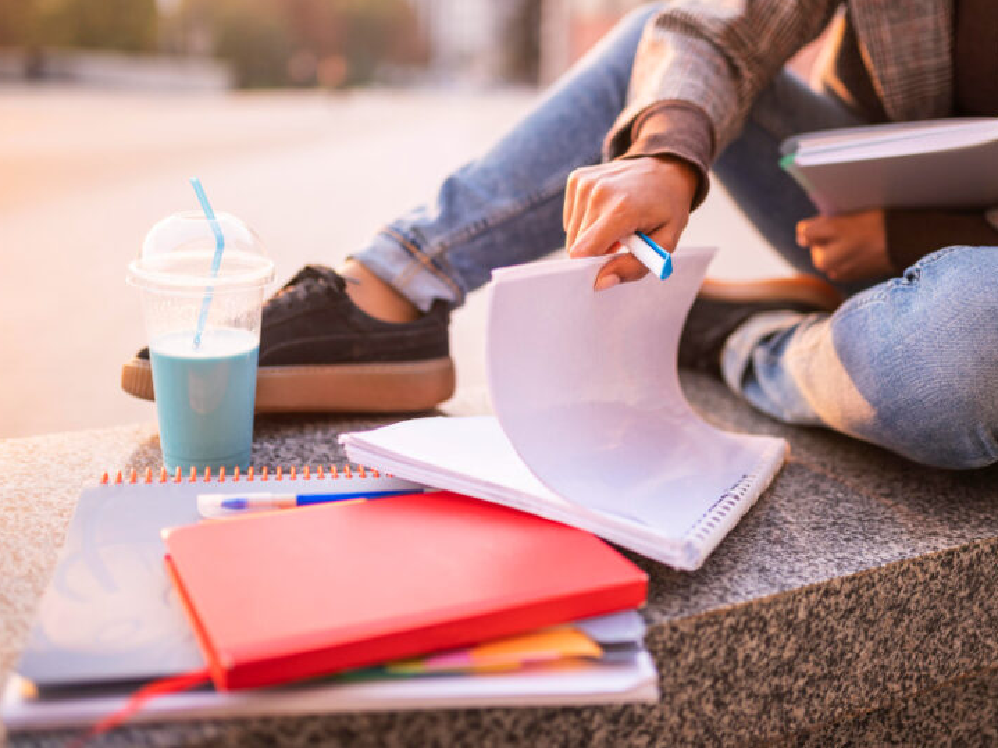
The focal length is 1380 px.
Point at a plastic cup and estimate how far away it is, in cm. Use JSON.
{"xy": [221, 345], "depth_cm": 74.8}
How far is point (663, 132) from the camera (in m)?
0.793
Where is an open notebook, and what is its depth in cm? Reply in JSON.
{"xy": [591, 416], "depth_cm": 71.2}
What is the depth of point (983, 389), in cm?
73.2
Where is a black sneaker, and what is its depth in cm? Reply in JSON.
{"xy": [337, 355], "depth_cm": 85.5}
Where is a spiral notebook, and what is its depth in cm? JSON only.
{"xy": [154, 634], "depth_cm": 57.5}
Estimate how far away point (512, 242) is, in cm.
90.1
